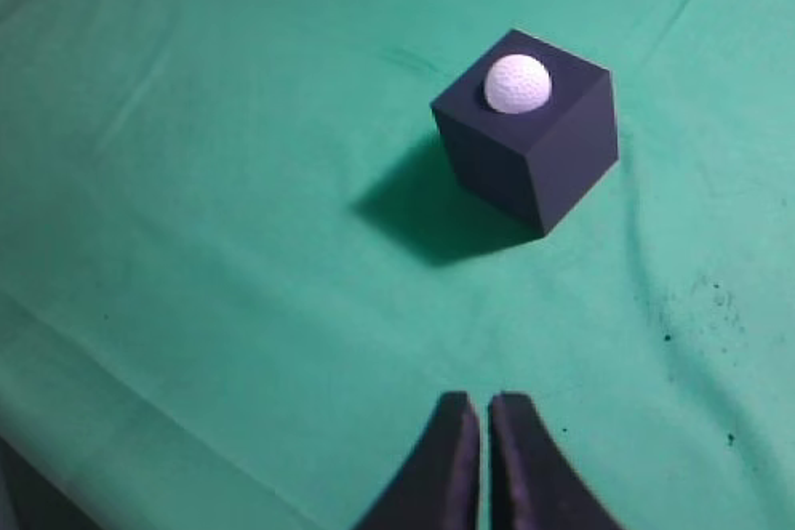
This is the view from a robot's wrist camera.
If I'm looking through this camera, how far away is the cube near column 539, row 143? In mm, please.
It's about 452 millimeters away.

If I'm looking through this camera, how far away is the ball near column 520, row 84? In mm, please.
It's about 465 millimeters away.

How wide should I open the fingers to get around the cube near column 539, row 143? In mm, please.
121 millimeters

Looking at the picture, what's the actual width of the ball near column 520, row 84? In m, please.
About 0.04 meters across.

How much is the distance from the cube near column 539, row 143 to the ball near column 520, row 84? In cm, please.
approx 4 centimeters

